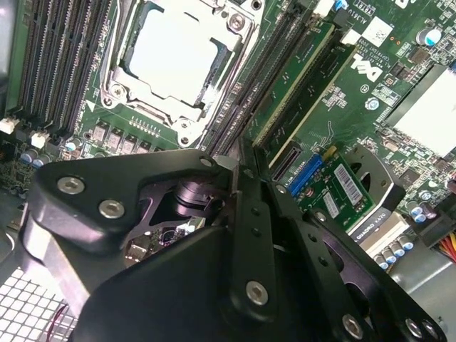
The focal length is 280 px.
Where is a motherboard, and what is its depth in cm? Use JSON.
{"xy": [322, 81], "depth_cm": 15.1}
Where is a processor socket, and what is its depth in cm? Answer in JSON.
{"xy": [184, 50], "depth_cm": 16.1}
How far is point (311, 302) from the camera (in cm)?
7.4
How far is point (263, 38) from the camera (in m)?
0.160
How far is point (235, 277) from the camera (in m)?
0.067
